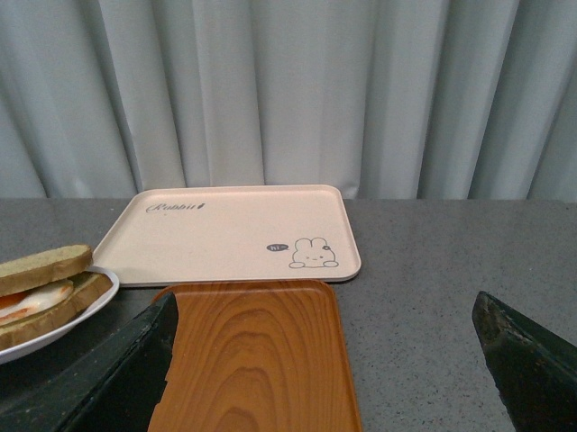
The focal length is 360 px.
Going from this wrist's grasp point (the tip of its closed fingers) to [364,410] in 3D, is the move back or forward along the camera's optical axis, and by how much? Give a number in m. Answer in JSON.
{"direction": "forward", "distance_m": 0.219}

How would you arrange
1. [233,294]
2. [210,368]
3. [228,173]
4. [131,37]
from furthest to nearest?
[228,173], [131,37], [233,294], [210,368]

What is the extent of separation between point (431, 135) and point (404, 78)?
0.413 ft

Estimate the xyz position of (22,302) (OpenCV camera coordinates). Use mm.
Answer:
(-259, 81, 346)

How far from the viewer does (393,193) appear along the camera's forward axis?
679 mm

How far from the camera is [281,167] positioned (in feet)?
2.17

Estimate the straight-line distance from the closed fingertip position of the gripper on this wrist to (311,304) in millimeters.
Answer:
339

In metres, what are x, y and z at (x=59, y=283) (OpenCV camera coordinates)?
(-0.241, 0.066, 0.374)

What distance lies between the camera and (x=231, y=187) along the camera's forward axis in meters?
0.67

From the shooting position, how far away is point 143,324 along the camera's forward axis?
82 mm

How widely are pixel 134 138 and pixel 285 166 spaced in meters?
0.27

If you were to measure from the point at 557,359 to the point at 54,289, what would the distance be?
41.8 centimetres

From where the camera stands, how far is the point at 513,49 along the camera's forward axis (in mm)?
566

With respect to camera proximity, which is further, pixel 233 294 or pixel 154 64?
pixel 154 64

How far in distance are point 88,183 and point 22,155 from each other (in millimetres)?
125

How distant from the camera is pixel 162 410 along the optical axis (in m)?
0.32

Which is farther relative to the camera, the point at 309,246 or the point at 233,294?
the point at 309,246

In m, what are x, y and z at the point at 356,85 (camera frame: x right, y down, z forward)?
(0.109, -0.217, 0.577)

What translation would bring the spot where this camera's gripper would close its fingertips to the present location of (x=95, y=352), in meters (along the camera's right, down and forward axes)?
(-0.048, 0.005, -0.026)

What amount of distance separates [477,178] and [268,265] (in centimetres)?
45.6

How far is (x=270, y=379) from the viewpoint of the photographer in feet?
1.13

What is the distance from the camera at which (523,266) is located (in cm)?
49.0

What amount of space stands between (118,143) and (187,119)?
13.8cm

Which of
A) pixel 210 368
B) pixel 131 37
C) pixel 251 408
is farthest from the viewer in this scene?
pixel 131 37

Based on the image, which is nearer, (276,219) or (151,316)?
(151,316)

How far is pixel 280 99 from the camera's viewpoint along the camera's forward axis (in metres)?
0.59

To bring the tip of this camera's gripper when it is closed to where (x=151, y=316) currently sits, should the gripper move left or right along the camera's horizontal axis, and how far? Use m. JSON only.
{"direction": "left", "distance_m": 0.041}
